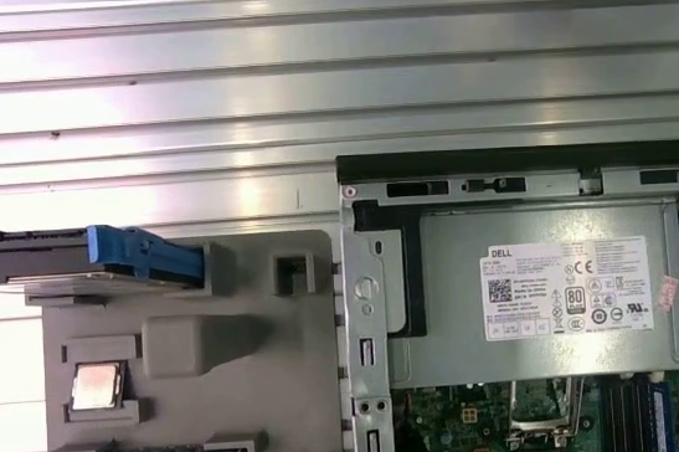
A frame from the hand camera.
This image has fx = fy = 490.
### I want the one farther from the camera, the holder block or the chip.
The chip is further.

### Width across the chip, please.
Roughly 3.5 cm.

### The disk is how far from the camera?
22.1 cm.

